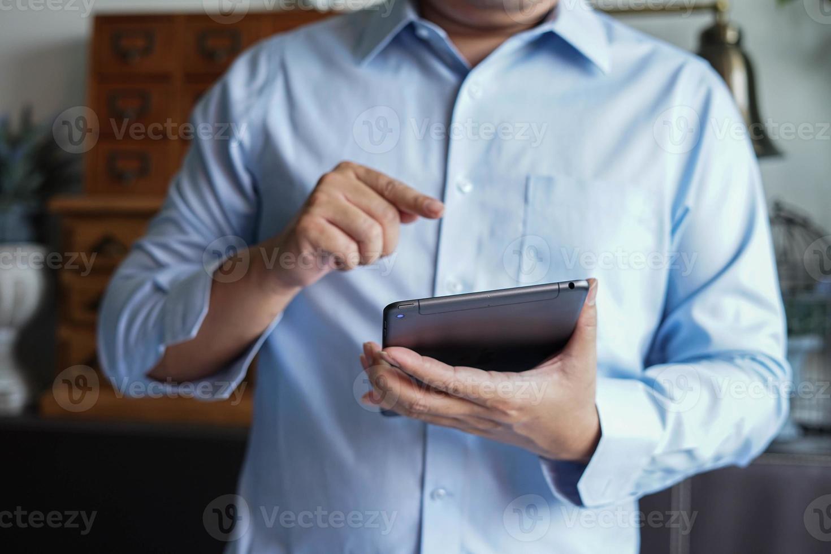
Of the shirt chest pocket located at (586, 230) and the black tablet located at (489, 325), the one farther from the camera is the shirt chest pocket.
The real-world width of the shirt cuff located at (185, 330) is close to 107 millimetres.
